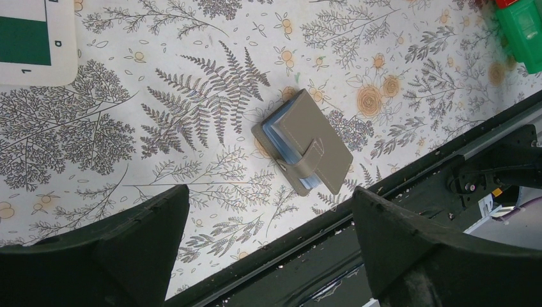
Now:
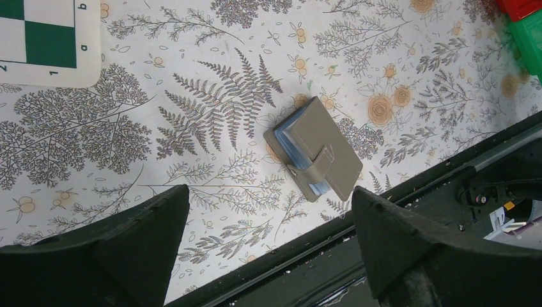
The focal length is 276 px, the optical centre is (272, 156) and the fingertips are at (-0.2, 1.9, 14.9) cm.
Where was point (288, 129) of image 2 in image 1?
[277, 123]
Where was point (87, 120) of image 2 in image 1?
[66, 120]
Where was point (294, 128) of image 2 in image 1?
[283, 122]
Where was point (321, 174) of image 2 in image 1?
[311, 168]
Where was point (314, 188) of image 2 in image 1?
[305, 182]
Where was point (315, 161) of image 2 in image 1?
[305, 155]
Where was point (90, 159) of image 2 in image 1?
[71, 161]
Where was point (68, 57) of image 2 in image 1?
[41, 53]
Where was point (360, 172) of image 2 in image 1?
[350, 164]
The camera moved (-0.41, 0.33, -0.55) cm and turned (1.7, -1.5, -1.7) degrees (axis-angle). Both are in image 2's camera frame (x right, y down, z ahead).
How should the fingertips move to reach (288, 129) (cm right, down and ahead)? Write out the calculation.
In image 1: (277, 123)
Lens distortion: small
Corrected for the turn = (277, 123) rotated by (-1.7, 1.5, 1.7) degrees = (285, 132)
Shift in x = 285 - 288 = -3 px, too small to triangulate
Depth by eye: about 29.2 cm
Right of the camera = (x - centre x) * depth / focal length = (288 - 272) * 29.2 / 276 = 1.7 cm
Down from the camera = (y - centre y) * depth / focal length = (129 - 156) * 29.2 / 276 = -2.9 cm
Offset = (right, down, depth) - fingertips = (1.7, -2.9, 29.2) - (-0.2, 1.9, 14.9) = (1.9, -4.8, 14.3) cm
Between the fingers? no
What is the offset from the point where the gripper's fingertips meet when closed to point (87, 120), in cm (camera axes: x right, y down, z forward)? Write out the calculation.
In image 1: (66, 120)
Lens distortion: small
Corrected for the turn = (66, 120) rotated by (-1.7, 1.5, 1.7) degrees = (79, 123)
Shift in x = 79 - 87 = -8 px, too small to triangulate
Depth by eye: about 25.9 cm
Right of the camera = (x - centre x) * depth / focal length = (87 - 272) * 25.9 / 276 = -17.4 cm
Down from the camera = (y - centre y) * depth / focal length = (120 - 156) * 25.9 / 276 = -3.4 cm
Offset = (right, down, depth) - fingertips = (-17.4, -3.4, 25.9) - (-0.2, 1.9, 14.9) = (-17.2, -5.3, 11.0) cm
Between the fingers? no
